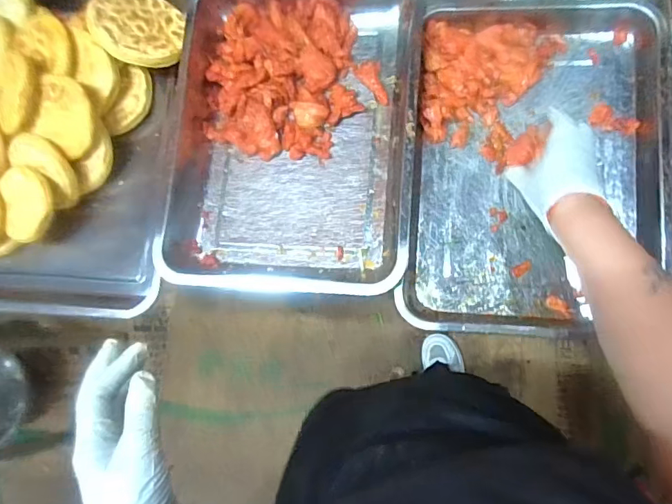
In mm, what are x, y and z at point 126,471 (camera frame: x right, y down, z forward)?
(-150, 159, 354)

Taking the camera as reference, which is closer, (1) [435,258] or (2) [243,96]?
(1) [435,258]

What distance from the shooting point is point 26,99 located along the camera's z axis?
62.3cm

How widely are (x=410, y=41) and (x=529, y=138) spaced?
0.596ft

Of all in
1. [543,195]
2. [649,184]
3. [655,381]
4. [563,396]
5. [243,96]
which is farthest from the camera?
[563,396]

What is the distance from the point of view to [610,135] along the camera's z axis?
21.34 inches

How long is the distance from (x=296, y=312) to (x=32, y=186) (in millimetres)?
881

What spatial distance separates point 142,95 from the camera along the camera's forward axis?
0.678 meters

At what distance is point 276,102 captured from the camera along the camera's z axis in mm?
628

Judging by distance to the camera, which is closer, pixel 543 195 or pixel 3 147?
pixel 543 195

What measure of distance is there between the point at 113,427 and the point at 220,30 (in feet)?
1.681

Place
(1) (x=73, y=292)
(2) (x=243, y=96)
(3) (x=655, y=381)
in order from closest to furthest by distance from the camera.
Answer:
(3) (x=655, y=381), (2) (x=243, y=96), (1) (x=73, y=292)

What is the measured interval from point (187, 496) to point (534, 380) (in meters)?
1.051

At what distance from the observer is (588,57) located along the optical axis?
56.5 cm

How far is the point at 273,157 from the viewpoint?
0.624 m

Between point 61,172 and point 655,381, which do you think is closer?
point 655,381

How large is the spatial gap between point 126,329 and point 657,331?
1583mm

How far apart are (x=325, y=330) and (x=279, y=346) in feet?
0.556

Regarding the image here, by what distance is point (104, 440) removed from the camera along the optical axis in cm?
37.0

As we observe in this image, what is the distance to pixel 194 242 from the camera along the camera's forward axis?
61.4 cm

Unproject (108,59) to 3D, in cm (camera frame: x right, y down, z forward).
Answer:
(-29.2, -24.9, 65.9)

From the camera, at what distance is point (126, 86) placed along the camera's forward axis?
66.9cm

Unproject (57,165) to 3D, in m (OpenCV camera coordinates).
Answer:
(-0.344, -0.107, 0.631)
